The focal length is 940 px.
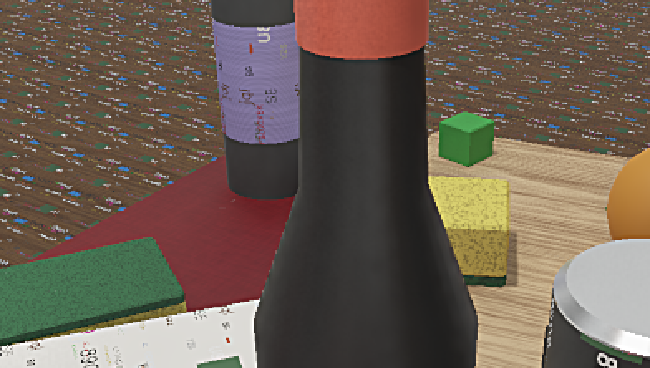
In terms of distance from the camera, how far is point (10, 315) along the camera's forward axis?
0.46m

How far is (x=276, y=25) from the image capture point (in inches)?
22.71

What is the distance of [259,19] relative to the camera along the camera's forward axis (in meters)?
0.57

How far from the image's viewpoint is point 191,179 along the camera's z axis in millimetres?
656

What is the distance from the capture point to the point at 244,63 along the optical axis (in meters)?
0.59
